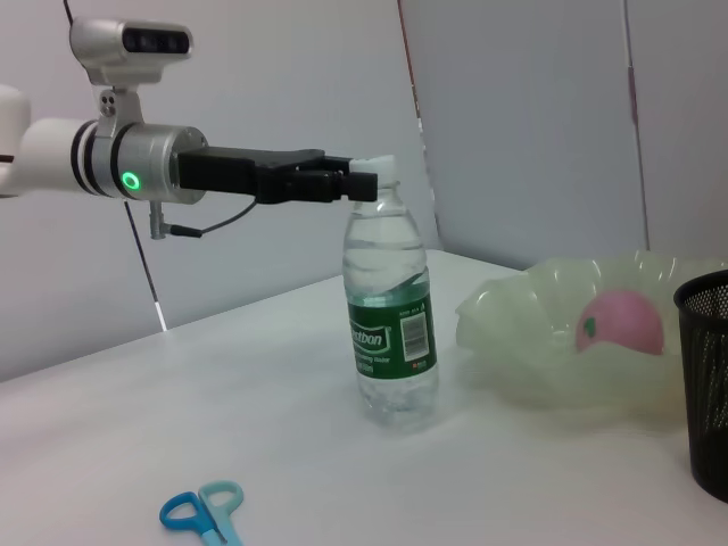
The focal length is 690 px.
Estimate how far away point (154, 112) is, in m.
0.83
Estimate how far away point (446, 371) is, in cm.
58.4
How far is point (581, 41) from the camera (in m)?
0.63
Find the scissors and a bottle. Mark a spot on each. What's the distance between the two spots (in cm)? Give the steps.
Scissors: at (211, 522), depth ≈ 42.3 cm
Bottle: at (385, 258), depth ≈ 46.0 cm
Difference across the image ≈ 19.4 cm
Depth difference = 46.0 − 42.3 = 3.7 cm
Straight-line distance = √(difference across the image² + depth difference²) = √(19.4² + 3.7²) = 19.7 cm
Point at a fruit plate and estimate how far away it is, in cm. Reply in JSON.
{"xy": [516, 324], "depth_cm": 58.7}
